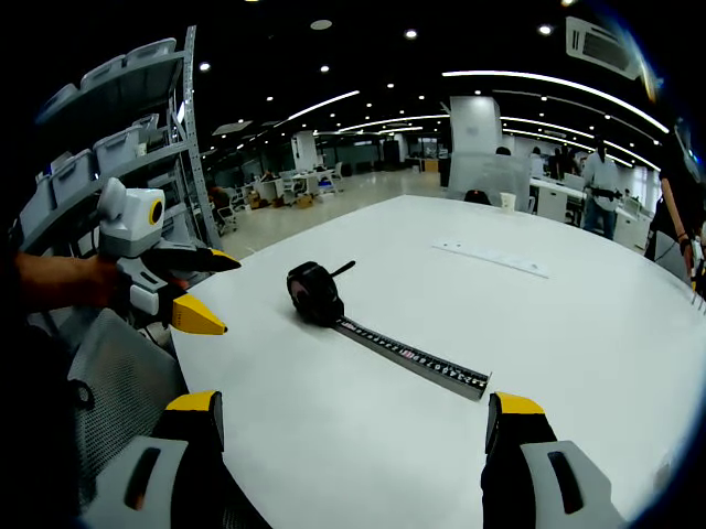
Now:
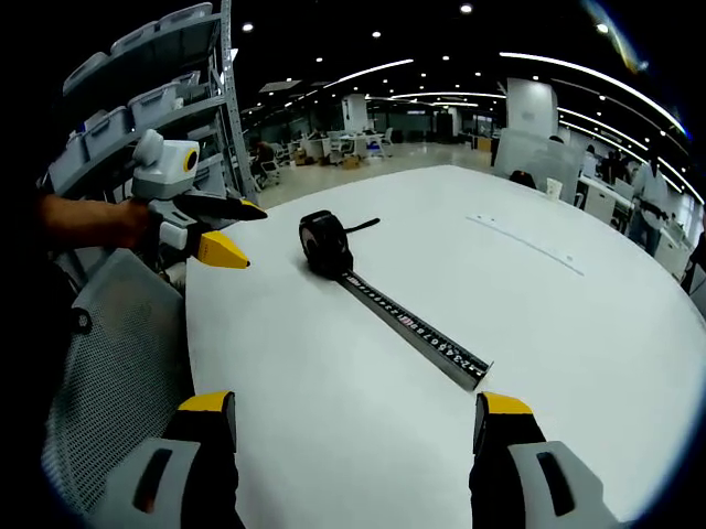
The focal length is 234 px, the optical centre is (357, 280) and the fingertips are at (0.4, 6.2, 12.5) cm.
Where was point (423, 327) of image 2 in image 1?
[424, 357]
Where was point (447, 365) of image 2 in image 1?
[452, 384]
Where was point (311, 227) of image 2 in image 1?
[302, 279]
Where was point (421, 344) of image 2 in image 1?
[426, 371]
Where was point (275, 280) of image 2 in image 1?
[269, 335]
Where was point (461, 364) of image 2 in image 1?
[465, 380]
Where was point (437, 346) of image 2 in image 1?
[441, 370]
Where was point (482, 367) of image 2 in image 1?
[483, 379]
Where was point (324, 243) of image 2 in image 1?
[316, 293]
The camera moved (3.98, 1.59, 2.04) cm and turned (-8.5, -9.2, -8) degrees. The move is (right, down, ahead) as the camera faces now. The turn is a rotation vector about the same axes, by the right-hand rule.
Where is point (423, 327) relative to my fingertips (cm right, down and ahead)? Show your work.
Match in image 1: (424, 357)
Lens distortion: small
Without the rotation = (424, 357) rotated by (8.5, 9.2, 8) degrees = (454, 335)
Disparity in x = 454 - 423 = 31 px
Pixels from centre = 454 - 357 = 97 px
Depth = (focal length · move right - pixels from centre · move ahead) / disparity = (234 · 3.98 - 97 · 2.04) / 31 = (931.32 - 197.88) / 31 = 733.44 / 31 = 23.7 cm
Right of the camera ≈ 6.9 cm
Down from the camera ≈ 4.9 cm
From the fingertips = (right, down, depth) - fingertips = (6.9, 4.9, 23.7) - (0.4, 6.2, 12.5) = (6.5, -1.3, 11.2) cm
Would closing now pinch that exact spot? no
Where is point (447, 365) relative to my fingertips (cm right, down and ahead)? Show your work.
Match in image 1: (452, 384)
Lens distortion: too large to triangulate
Depth by eye ≈ 19.8 cm
Right of the camera ≈ 8.5 cm
Down from the camera ≈ 7.9 cm
From the fingertips = (right, down, depth) - fingertips = (8.5, 7.9, 19.8) - (0.4, 6.2, 12.5) = (8.1, 1.7, 7.3) cm
Would closing now pinch that exact spot? no
